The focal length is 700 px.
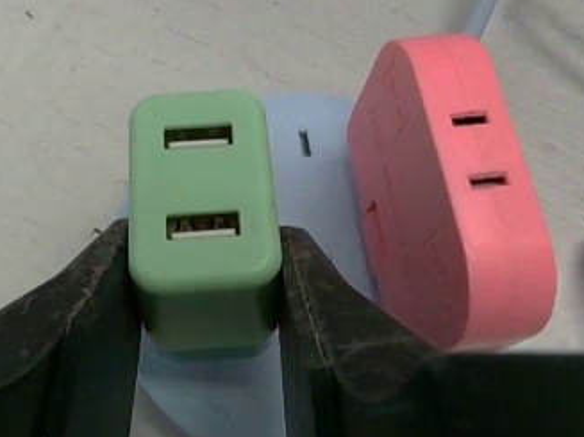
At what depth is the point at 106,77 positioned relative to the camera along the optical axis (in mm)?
231

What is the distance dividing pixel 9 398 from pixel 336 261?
122 millimetres

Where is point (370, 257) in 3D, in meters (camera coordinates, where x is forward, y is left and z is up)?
(0.169, -0.018, -0.009)

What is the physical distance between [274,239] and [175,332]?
0.100 feet

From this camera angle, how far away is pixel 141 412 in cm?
19.3

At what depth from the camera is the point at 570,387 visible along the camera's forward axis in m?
0.034

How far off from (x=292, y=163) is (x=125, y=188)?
58mm

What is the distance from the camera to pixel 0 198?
0.213 m

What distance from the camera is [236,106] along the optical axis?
0.129 metres

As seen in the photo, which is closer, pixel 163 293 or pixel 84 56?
pixel 163 293

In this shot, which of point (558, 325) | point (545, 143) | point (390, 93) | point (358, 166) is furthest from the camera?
point (545, 143)

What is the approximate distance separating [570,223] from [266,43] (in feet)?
0.372

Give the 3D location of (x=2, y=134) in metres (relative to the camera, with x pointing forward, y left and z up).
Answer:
(0.221, 0.094, 0.027)

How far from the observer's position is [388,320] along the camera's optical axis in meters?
0.095

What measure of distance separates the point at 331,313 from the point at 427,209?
4.8 centimetres

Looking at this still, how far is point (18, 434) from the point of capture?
6.8 centimetres

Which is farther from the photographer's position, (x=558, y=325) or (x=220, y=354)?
(x=558, y=325)

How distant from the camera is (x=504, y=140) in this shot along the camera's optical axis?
13.3 centimetres

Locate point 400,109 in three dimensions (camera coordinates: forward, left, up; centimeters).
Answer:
(14.5, -2.2, 2.2)

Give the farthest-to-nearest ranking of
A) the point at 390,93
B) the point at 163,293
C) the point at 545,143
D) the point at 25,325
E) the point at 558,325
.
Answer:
the point at 545,143 > the point at 558,325 > the point at 390,93 > the point at 163,293 > the point at 25,325

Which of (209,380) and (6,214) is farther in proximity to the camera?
(6,214)

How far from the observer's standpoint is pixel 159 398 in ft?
0.555

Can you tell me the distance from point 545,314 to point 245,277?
5.3cm
